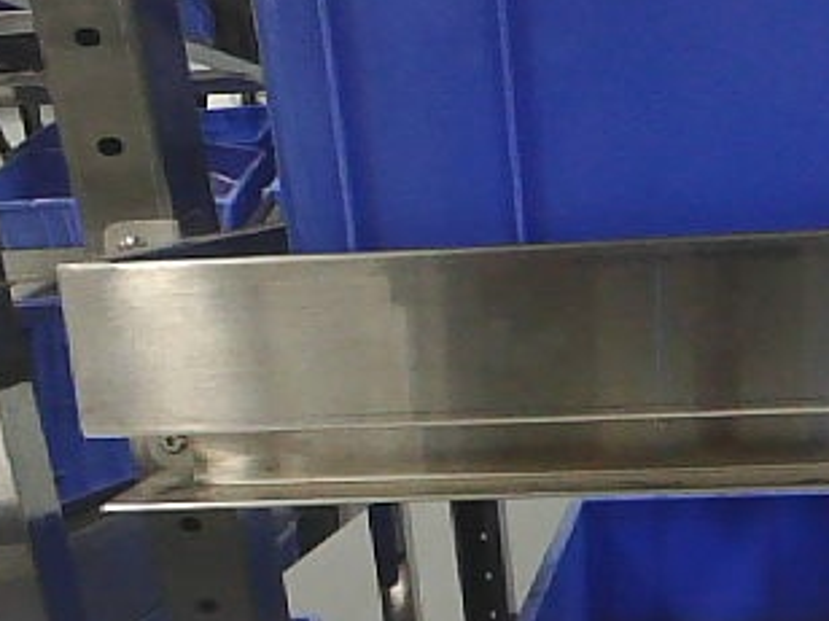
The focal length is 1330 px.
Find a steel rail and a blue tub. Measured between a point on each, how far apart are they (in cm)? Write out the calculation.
Steel rail: pixel (763, 353), depth ~ 49.9 cm
Blue tub: pixel (682, 41), depth ~ 48.8 cm
Difference in the image plane ~ 11.7 cm
Depth difference = 49.9 - 48.8 = 1.1 cm
Total distance = sqrt(difference in the image plane**2 + depth difference**2) = sqrt(11.7**2 + 1.1**2) = 11.8 cm
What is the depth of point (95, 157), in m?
0.632
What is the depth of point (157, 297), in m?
0.520
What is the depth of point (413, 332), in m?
0.513
